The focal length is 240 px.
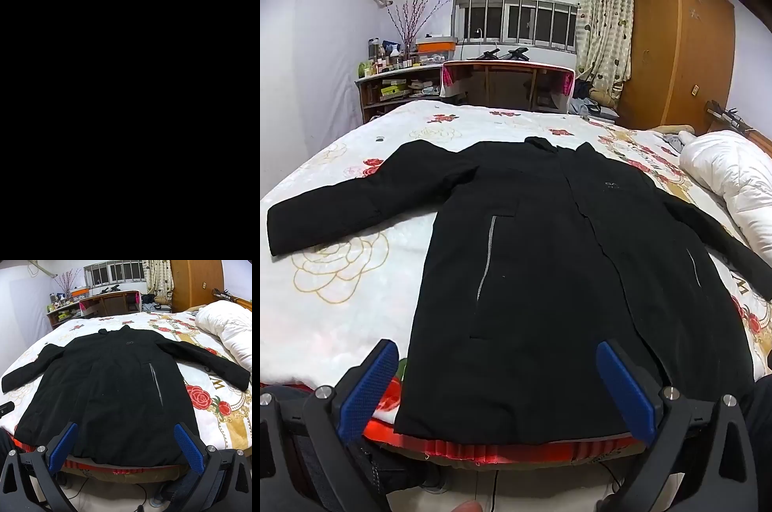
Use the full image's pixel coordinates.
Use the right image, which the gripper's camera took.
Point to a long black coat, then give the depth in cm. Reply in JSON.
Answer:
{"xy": [539, 276], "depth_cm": 25.8}

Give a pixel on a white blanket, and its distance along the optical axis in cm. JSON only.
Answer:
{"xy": [321, 306], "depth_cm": 23.3}

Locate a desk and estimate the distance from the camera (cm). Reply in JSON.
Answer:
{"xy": [507, 84], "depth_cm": 167.3}

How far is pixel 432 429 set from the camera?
0.148 m

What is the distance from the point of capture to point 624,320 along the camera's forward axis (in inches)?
8.91

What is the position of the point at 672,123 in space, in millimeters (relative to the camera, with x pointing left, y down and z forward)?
(-1052, -887, 1174)

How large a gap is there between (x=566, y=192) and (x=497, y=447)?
0.406 meters

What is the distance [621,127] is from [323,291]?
5.206 ft

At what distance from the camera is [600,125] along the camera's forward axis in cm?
117.0

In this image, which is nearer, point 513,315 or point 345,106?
point 513,315

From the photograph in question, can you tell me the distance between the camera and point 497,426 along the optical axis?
6.11 inches

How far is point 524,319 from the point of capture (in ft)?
0.726

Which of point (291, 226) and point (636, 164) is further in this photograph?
point (636, 164)

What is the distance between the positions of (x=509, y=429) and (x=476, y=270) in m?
0.170

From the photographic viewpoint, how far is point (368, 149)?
56.2 centimetres

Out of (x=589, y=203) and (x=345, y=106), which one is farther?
(x=345, y=106)

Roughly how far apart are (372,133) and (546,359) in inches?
33.49

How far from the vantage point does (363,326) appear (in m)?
0.231

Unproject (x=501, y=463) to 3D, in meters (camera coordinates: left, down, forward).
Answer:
(0.009, 0.201, 0.171)

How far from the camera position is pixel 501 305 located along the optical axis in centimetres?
23.5
